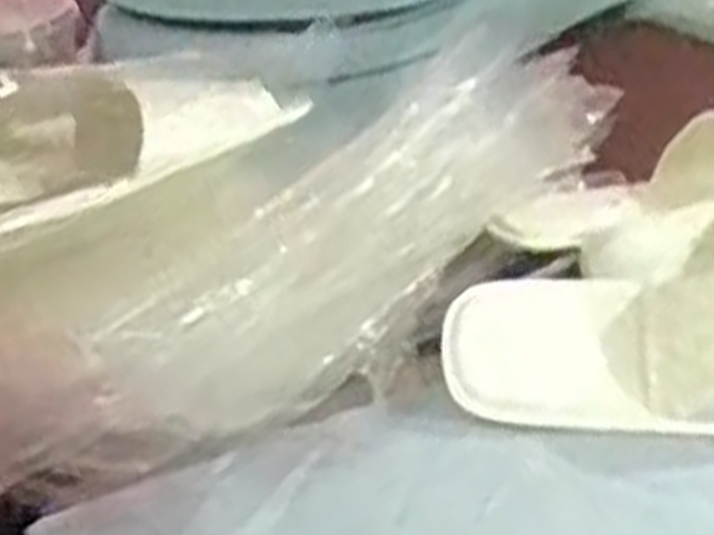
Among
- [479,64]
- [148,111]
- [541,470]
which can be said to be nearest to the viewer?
[541,470]

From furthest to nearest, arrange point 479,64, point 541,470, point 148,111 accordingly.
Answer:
point 479,64 > point 148,111 > point 541,470

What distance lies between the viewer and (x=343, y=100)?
946 mm

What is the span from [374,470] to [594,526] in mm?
119

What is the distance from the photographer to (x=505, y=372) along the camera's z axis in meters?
0.70

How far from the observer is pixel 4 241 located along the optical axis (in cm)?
74.0

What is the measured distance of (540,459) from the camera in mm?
669

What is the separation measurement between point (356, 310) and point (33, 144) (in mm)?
321

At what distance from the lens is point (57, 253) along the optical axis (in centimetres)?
76.2

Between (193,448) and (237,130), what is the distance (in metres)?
0.20

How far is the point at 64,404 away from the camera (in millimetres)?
676

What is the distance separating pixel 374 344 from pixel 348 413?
4.0 centimetres

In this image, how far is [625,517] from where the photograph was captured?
0.61 m

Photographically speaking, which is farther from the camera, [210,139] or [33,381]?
[210,139]

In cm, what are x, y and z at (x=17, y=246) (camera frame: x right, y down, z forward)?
(-17.6, -1.0, 74.5)

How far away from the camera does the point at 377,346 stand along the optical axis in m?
0.73

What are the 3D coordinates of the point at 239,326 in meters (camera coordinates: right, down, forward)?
(-0.058, 0.029, 0.695)

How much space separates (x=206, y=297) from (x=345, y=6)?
12.76 inches

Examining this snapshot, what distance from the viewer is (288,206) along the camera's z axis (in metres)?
0.73

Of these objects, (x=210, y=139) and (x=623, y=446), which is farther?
(x=210, y=139)

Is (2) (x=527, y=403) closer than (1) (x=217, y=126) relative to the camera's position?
Yes

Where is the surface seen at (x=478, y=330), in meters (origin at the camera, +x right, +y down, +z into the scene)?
(0.061, 0.032, 0.713)

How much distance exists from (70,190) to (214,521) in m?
0.20
